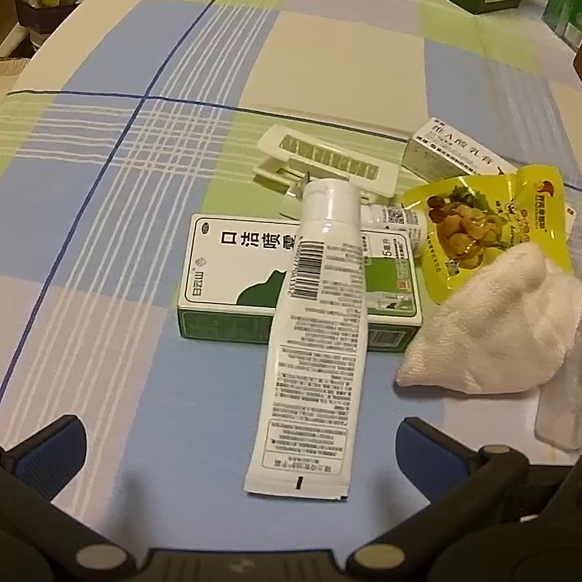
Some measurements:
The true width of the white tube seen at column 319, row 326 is 0.042 meters.
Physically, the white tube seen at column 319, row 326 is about 0.141 meters in length.
